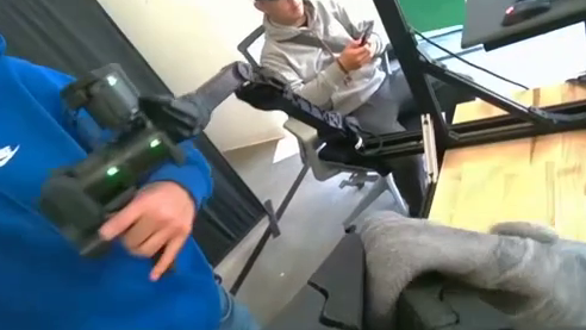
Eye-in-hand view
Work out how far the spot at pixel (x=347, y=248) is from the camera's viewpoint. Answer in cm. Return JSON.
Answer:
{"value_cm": 9.2}
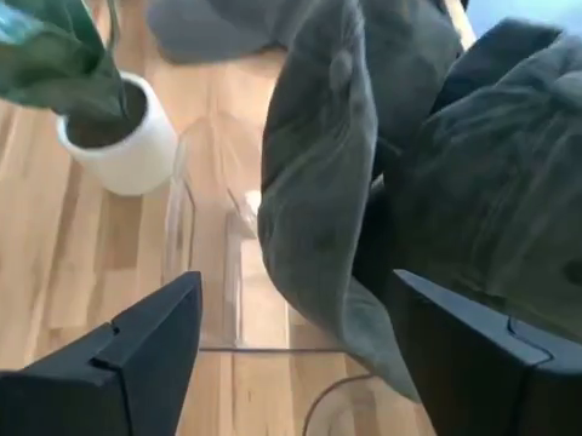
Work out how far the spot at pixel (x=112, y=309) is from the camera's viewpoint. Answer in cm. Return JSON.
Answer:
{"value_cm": 34.1}
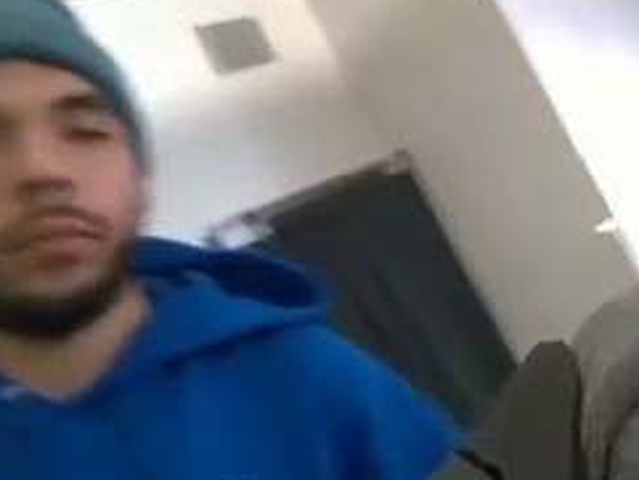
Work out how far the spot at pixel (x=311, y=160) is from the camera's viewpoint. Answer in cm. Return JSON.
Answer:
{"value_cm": 385.5}
